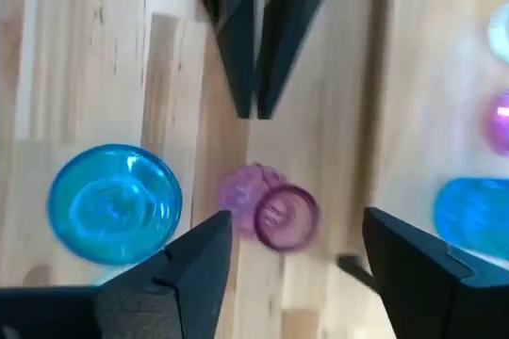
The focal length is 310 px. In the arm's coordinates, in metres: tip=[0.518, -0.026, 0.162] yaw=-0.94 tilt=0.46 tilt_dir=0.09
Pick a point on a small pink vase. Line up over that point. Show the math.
Small pink vase: at (275, 212)
Going straight down, the gripper lands at: (264, 208)
Offset right in the picture ~ 0.006 m
Offset up in the picture ~ -0.002 m
Picture right, in the arm's axes = (cos(yaw), sin(yaw)) = (cos(-0.94), sin(-0.94)) = (0.590, -0.808)
Picture up, in the arm's axes = (-sin(yaw), cos(yaw)) = (0.808, 0.590)
Move = offset right * picture right + offset up * picture up = 0.006 * (0.590, -0.808) + (-0.002) * (0.808, 0.590) = (0.002, -0.006) m
Target = tip + move = (0.518, -0.026) + (0.002, -0.006) = (0.520, -0.032) m
Distance to move = sqrt(0.002**2 + (-0.006)**2) = 0.006 m
Lined up to begin with (within 0.02 m)? 0.006 < 0.02, so yes
